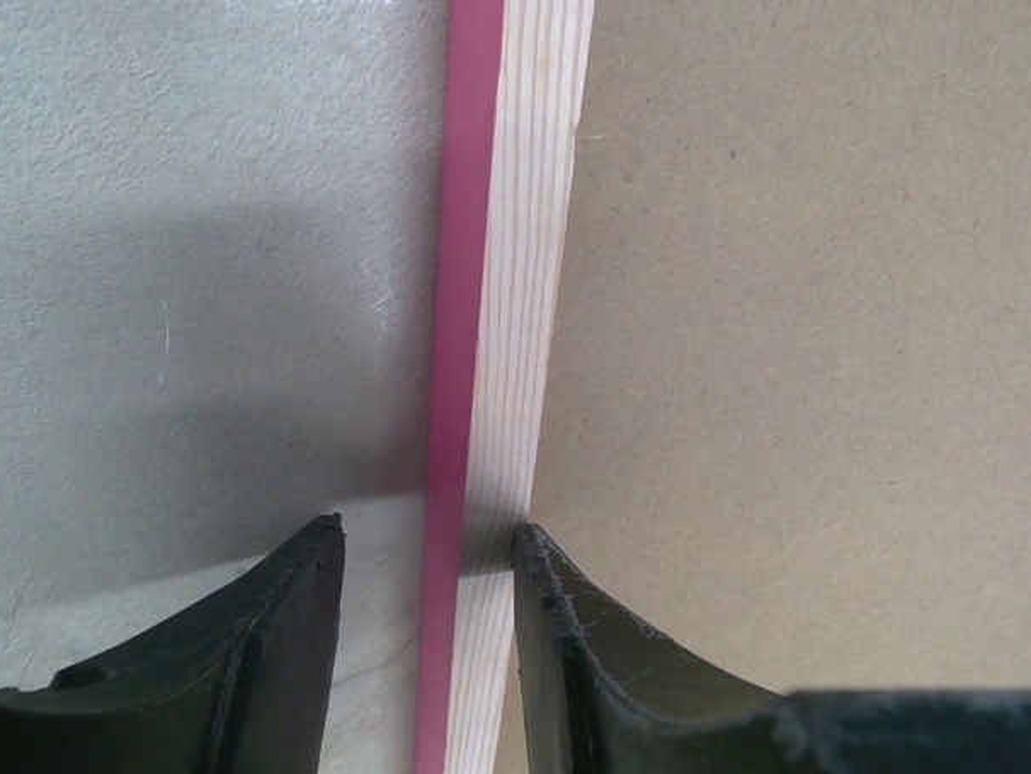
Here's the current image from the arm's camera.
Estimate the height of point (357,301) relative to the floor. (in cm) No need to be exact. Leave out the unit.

0

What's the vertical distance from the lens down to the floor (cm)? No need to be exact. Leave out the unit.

12

